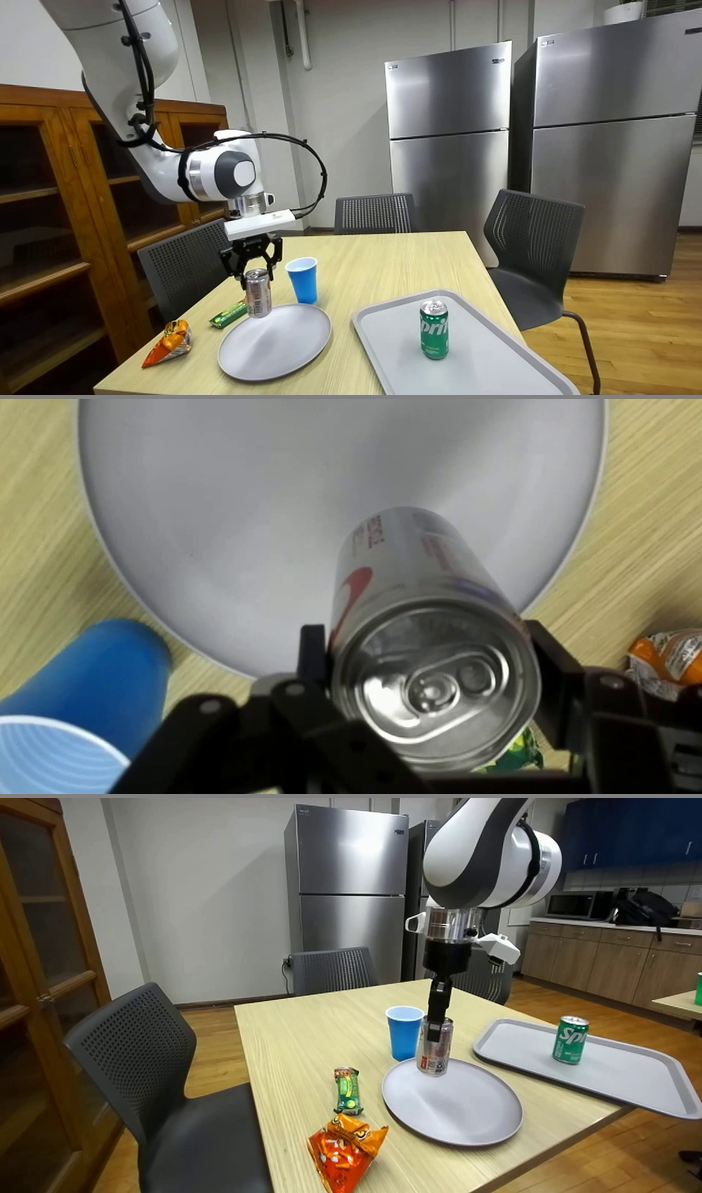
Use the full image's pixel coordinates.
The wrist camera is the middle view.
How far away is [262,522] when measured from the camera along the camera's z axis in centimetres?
29.2

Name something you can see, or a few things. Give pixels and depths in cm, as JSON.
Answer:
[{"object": "blue cup", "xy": [103, 682], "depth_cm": 24.1}]

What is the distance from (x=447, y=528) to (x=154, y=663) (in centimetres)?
18.2

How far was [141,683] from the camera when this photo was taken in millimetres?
265

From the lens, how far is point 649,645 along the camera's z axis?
0.334 metres

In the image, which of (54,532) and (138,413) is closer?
(138,413)

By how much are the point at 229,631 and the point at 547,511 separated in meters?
0.190

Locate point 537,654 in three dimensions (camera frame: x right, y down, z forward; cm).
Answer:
(5.1, 1.6, 15.1)

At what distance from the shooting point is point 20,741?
26.1 centimetres

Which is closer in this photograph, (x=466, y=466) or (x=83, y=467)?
(x=83, y=467)

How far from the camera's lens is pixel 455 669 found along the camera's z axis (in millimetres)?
142

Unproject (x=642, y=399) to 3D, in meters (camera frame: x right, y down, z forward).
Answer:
(0.151, -0.102, 0.288)

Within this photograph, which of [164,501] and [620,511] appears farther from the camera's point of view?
[620,511]

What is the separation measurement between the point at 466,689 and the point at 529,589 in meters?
0.184

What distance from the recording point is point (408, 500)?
29.5 centimetres

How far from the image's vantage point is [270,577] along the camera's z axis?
304 millimetres

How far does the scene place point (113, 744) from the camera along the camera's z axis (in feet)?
0.678

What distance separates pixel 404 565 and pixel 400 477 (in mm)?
141
